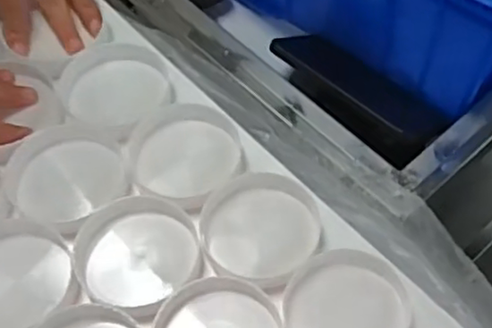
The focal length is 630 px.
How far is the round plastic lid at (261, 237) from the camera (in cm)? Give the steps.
Endpoints: (199, 230), (322, 230)
True size ≈ 8.2 cm
Size in the image = 322 - 199 = 123 px
Distance = focal length * true size / size in the image = 630 * 8.2 / 123 = 42.0 cm
